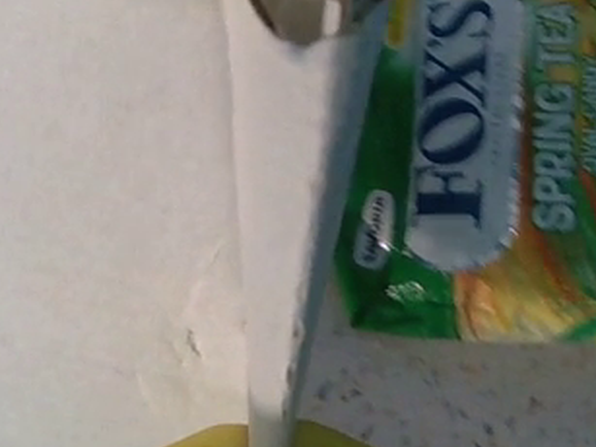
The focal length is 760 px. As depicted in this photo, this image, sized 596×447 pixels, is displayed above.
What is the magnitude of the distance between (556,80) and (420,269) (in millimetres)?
69

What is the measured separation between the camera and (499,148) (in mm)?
220

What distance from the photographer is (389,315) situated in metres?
0.217

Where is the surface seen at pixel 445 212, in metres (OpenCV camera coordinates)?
(0.041, -0.003, 0.217)

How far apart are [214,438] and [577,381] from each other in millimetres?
170

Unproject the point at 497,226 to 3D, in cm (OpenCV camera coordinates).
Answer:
(5.5, 0.1, 21.3)

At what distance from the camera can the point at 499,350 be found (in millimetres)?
228

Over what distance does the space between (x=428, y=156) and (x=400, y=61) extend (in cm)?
3.5

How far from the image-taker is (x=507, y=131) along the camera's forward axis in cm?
22.1

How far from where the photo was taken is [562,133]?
0.721 feet

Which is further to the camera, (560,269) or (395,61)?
(395,61)

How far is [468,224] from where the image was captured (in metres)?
0.214

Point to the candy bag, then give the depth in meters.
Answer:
(581, 177), 0.215 meters

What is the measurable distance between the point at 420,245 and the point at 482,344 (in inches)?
1.41

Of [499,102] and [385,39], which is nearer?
[499,102]

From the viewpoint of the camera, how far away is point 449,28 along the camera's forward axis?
0.778 ft

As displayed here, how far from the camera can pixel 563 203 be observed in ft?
0.699
